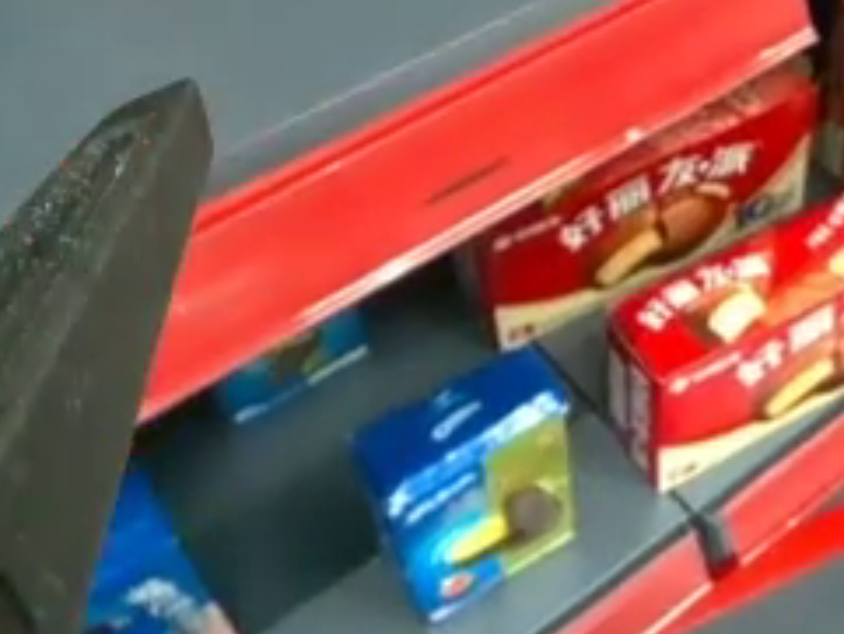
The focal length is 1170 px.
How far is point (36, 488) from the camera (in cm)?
8.5
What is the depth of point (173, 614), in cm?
49.2
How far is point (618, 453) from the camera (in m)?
0.648
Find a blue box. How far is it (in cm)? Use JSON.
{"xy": [464, 488], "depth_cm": 53.1}
